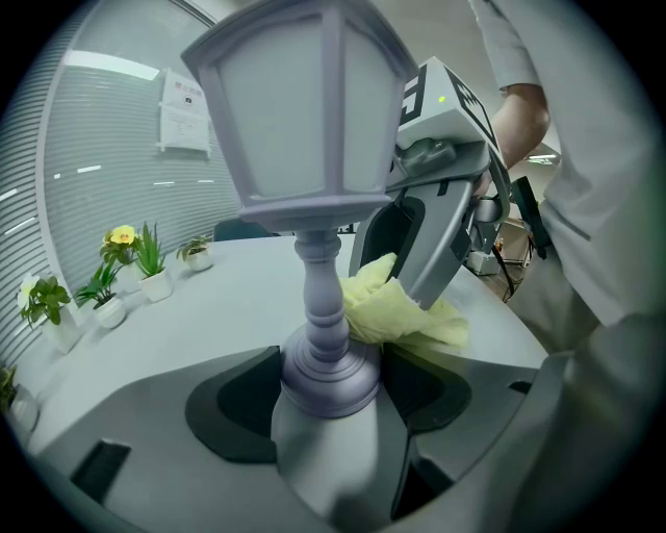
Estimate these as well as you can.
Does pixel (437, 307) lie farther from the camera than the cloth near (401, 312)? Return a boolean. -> true
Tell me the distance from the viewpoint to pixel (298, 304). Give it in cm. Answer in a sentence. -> Looking through the camera, pixel (298, 304) is about 18.2cm away.
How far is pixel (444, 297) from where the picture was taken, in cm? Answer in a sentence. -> The range from the camera to pixel (444, 297) is 17.4cm.
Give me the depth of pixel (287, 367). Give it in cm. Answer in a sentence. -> From where the picture was taken, pixel (287, 367) is about 8.1cm away.
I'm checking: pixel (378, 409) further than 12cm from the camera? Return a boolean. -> false
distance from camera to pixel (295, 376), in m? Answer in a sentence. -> The distance between the lens and pixel (295, 376) is 0.080m.
